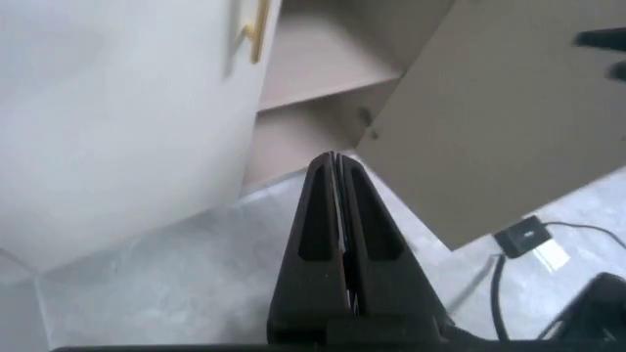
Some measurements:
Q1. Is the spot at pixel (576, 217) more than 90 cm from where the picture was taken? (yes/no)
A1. yes

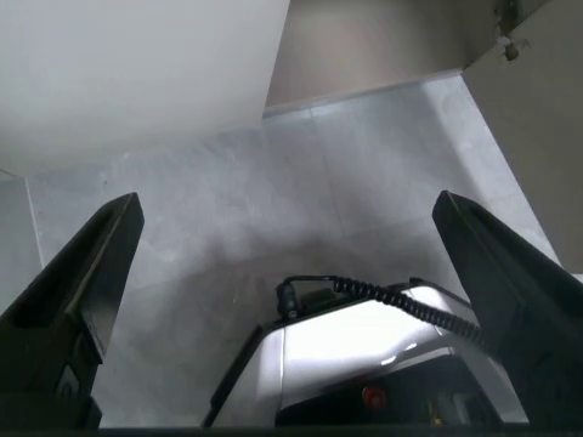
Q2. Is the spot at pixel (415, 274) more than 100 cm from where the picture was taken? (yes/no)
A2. no

